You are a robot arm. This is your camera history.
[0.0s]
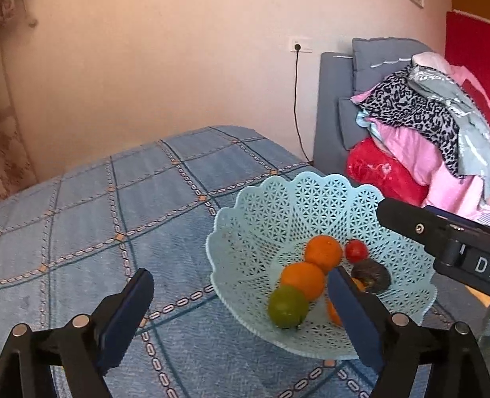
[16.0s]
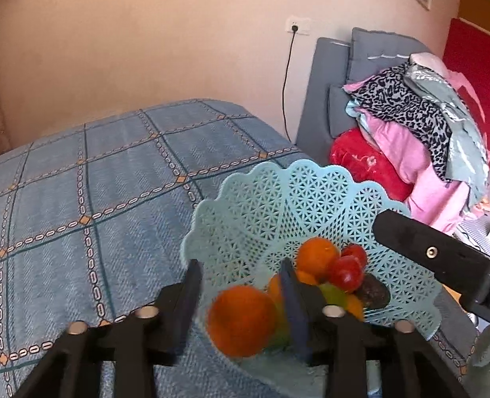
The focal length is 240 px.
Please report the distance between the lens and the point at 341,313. 0.074 m
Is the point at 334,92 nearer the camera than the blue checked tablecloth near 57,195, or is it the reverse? The blue checked tablecloth near 57,195
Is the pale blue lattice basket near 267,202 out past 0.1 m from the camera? Yes
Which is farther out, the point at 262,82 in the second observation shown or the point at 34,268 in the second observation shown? The point at 262,82 in the second observation shown
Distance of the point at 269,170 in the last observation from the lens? 0.238 m
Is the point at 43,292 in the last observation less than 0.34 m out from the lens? Yes
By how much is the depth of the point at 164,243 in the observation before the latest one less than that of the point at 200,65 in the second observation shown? 0.746 m
